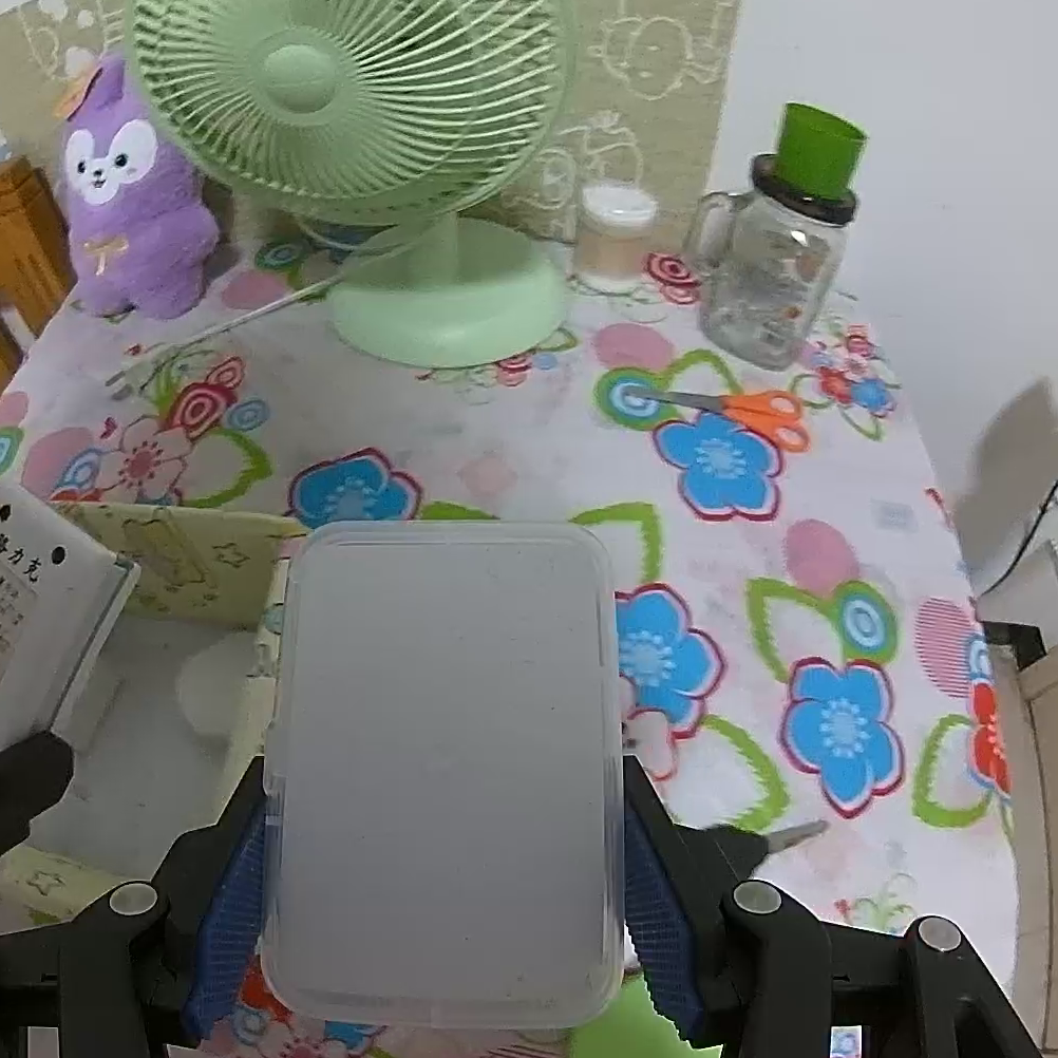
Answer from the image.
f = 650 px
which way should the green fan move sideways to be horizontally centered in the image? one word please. Right
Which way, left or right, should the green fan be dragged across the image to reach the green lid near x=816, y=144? Right
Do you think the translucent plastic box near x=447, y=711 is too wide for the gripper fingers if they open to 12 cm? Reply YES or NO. NO
